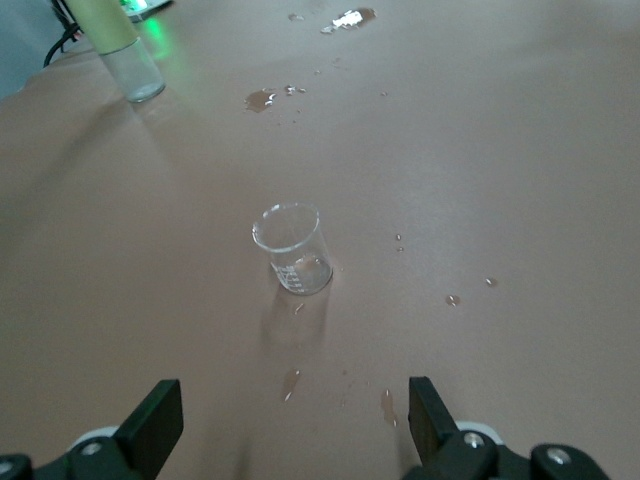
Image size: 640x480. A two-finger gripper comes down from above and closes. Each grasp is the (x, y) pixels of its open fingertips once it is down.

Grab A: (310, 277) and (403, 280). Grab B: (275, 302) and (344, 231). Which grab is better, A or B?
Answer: B

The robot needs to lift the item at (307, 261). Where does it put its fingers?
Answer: [[249, 287], [355, 249]]

